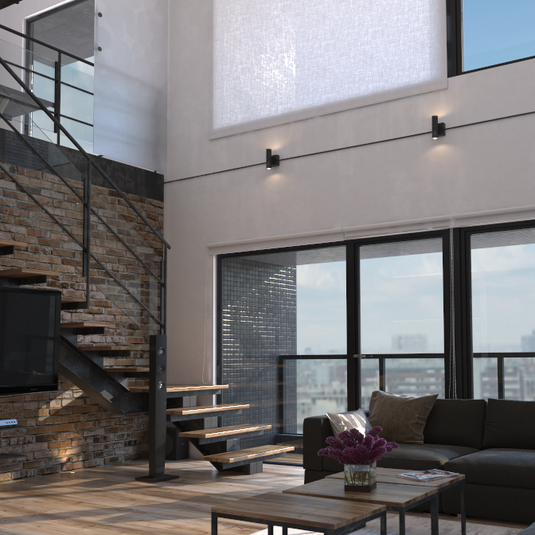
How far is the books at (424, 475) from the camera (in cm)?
380.3
